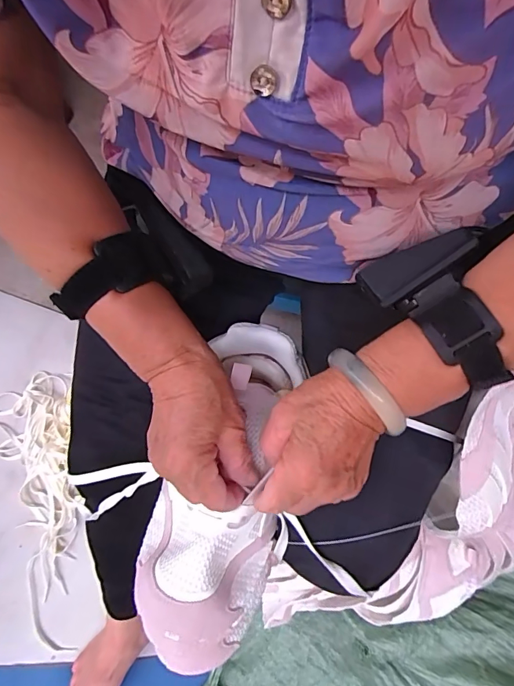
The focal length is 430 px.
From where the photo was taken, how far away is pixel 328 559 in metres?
0.31

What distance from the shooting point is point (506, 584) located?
24.19 inches

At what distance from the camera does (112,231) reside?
27.5 cm

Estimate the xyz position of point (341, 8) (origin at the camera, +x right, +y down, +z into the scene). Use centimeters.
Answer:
(3.2, -12.8, 16.6)

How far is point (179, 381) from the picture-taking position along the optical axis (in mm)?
279

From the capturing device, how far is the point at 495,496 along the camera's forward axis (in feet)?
1.02

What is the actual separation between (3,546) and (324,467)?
0.64 m

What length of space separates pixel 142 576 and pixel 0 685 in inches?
21.01

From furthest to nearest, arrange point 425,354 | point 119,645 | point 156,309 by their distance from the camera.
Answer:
1. point 119,645
2. point 156,309
3. point 425,354

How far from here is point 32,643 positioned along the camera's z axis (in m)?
0.63

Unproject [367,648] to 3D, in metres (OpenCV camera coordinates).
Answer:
(0.152, 0.421, 0.593)

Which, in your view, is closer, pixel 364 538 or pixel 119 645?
pixel 364 538

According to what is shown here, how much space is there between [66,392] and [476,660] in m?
0.69

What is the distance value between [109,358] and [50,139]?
0.18m

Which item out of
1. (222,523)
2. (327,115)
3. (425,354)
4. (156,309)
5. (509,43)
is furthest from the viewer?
(222,523)

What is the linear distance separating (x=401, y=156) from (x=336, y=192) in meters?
0.06

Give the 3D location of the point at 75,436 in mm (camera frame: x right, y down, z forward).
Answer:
(-170, 88, 404)

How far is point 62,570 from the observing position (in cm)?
65.0

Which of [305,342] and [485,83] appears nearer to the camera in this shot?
[485,83]

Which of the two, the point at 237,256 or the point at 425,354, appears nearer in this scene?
the point at 425,354

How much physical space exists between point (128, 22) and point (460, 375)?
9.83 inches

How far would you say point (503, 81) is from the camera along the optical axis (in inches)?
6.84

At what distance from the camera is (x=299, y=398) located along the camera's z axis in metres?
0.28
